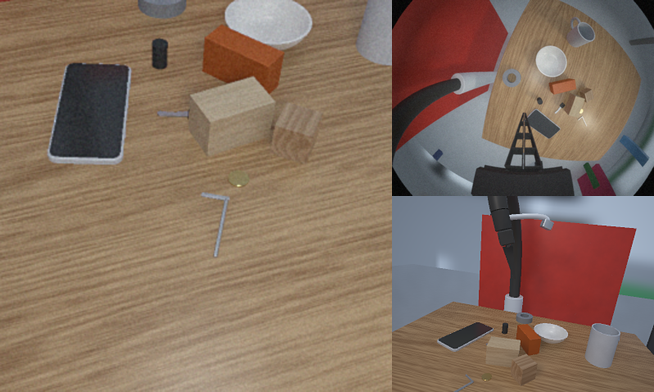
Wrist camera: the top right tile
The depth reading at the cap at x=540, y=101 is 0.30 meters.
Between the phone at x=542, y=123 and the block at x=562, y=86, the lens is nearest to the block.
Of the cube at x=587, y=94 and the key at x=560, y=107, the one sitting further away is the key.
